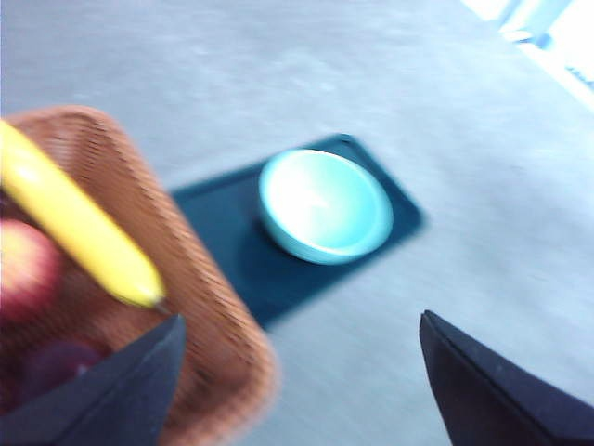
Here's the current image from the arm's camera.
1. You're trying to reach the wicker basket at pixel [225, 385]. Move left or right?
Looks like left.
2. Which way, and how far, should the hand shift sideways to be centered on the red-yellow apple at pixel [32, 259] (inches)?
Roughly 7 in to the left.
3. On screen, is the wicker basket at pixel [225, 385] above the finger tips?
No.
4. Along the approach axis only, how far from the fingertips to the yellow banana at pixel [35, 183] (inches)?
Around 7 in to go.
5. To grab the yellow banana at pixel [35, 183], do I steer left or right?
Left!
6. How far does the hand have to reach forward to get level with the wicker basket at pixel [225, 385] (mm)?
Close to 129 mm.
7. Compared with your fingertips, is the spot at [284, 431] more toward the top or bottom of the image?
The spot at [284, 431] is closer to the bottom edge than the fingertips.
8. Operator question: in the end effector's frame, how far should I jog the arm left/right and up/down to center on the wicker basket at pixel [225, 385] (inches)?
You'd move 2 in to the left and 5 in down.
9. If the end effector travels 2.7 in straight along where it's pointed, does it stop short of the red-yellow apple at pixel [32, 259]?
yes
